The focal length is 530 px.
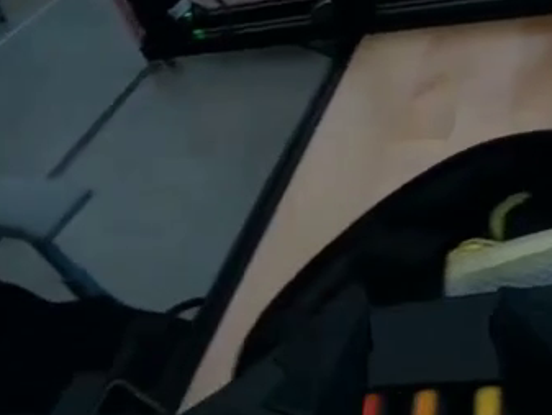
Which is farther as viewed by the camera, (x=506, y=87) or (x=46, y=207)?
(x=46, y=207)

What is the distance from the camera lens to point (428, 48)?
48.3cm

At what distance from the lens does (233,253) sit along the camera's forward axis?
392mm

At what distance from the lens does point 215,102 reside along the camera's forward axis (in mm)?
2369

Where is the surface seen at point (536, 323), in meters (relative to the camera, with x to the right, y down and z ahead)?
(0.041, 0.018, 0.078)

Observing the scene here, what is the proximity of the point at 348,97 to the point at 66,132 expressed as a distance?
2.403m

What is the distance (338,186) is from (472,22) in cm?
22.8

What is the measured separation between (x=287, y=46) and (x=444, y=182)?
363mm

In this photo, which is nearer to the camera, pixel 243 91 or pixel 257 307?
pixel 257 307

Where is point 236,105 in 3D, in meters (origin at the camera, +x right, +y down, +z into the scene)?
(-0.151, -0.417, 2.284)

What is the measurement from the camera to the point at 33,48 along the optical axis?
367.6 cm

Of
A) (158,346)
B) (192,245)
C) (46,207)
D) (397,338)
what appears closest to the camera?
(397,338)

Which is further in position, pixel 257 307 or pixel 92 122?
pixel 92 122

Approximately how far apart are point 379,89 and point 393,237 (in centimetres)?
24.5

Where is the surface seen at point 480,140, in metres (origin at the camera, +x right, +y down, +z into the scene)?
(0.149, -0.049, 0.372)

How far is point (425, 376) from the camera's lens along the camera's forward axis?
0.655ft

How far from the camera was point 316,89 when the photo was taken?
50.2 cm

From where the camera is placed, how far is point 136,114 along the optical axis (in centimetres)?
255.0

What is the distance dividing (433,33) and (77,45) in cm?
332.9

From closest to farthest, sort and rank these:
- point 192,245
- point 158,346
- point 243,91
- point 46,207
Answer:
point 158,346
point 46,207
point 192,245
point 243,91

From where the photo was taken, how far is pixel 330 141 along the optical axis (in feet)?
1.445

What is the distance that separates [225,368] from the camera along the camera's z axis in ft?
1.066

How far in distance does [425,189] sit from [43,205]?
24.75 inches
